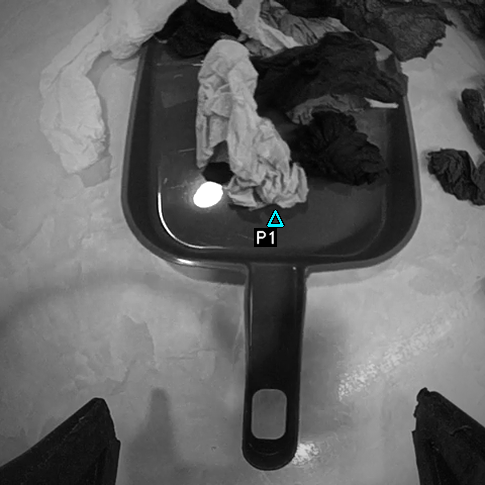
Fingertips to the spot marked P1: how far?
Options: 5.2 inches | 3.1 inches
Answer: 3.1 inches
